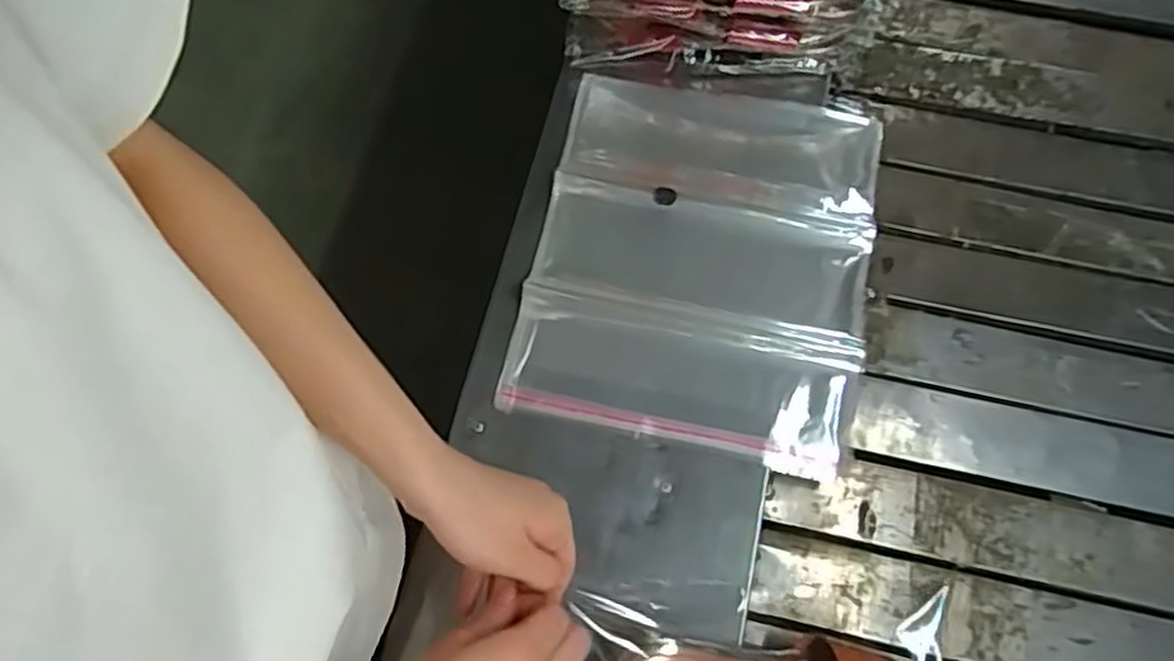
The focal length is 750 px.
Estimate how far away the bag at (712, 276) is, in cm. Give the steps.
Opposite edges: (740, 94), (663, 439)
Real size ≈ 28.2 cm
Apparent size = √((740 − 663)² + (439 − 94)²) = 353 px
Depth = focal length × real size / apparent size = 750 × 28.2 / 353 = 59.9 cm
